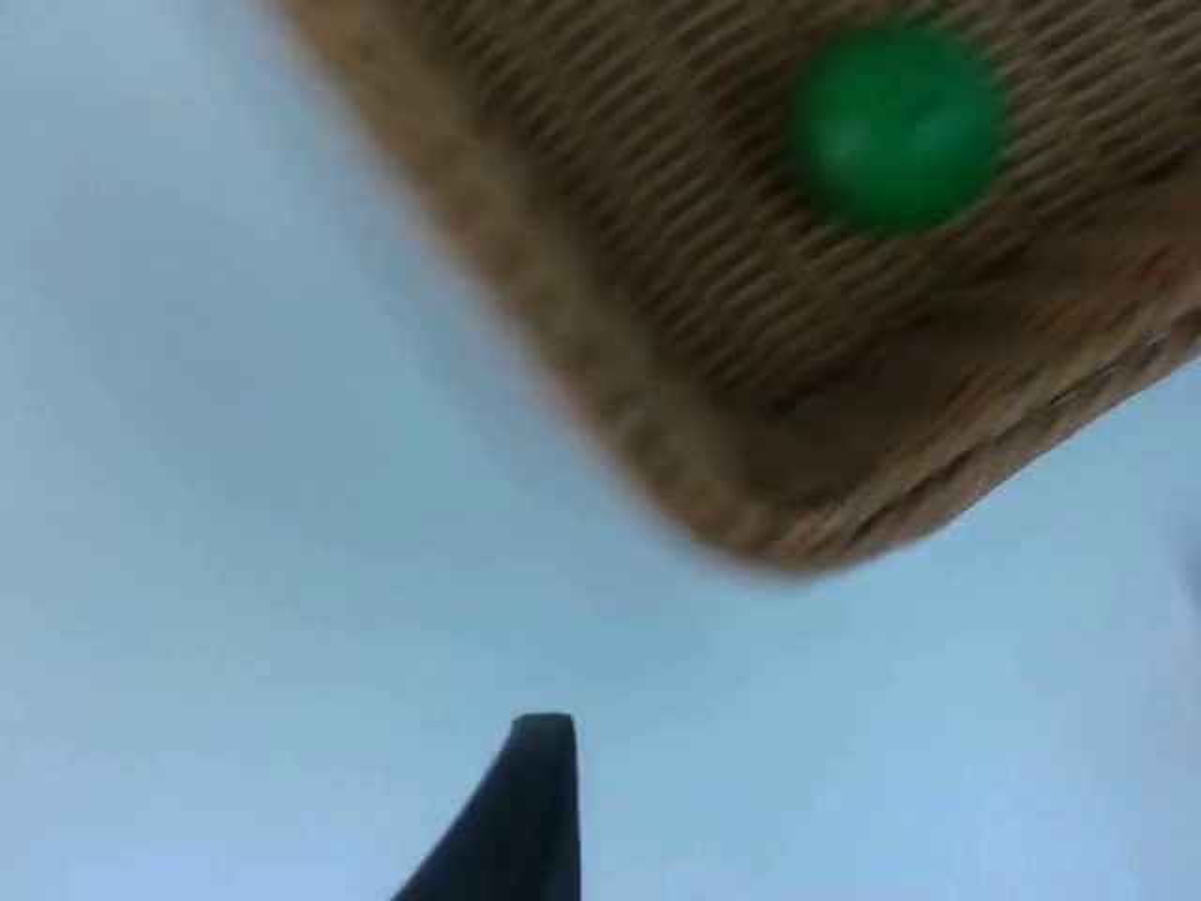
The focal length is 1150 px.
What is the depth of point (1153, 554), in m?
0.285
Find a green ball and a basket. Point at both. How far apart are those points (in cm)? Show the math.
Green ball: pixel (894, 122), depth ≈ 23.9 cm
Basket: pixel (676, 430), depth ≈ 20.8 cm
Gap across the image ≈ 8.0 cm
Depth gap = 23.9 − 20.8 = 3.1 cm
Distance = √(gap across the image² + depth gap²) = √(8.0² + 3.1²) = 8.6 cm
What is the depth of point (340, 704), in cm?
26.8
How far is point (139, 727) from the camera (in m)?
0.264
